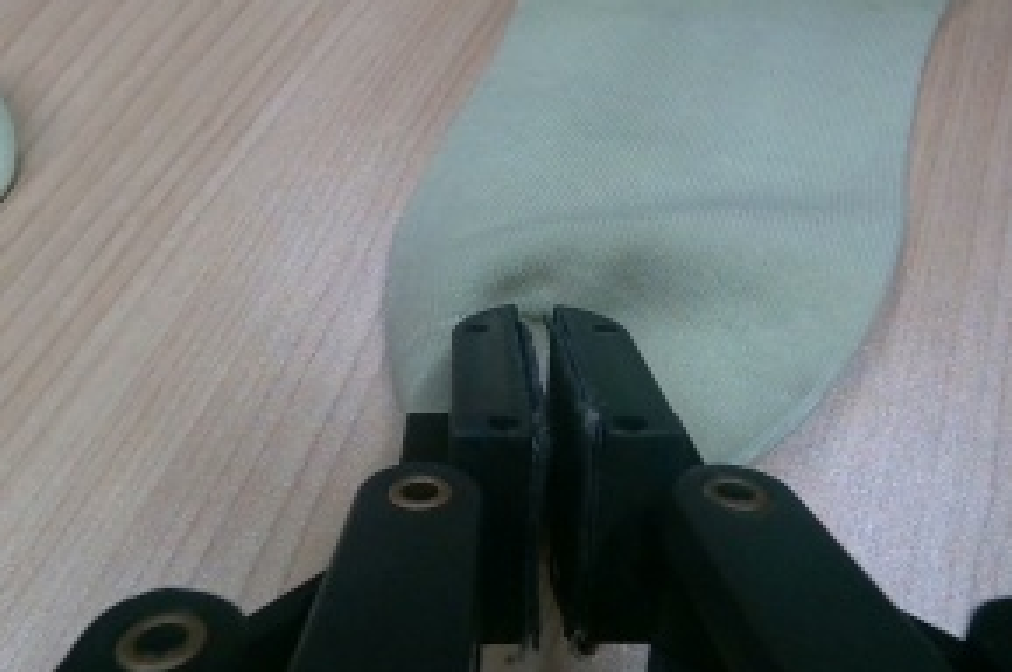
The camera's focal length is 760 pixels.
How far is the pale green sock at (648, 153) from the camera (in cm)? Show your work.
Real size ≈ 7.6 cm
Opposite edges: (471, 99), (903, 231)
Apparent size = √((903 − 471)² + (231 − 99)²) = 452 px
Depth = focal length × real size ÷ apparent size = 760 × 7.6 ÷ 452 = 12.8 cm
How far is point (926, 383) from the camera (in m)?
0.11
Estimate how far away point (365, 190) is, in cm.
13.7
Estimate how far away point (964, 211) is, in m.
0.13
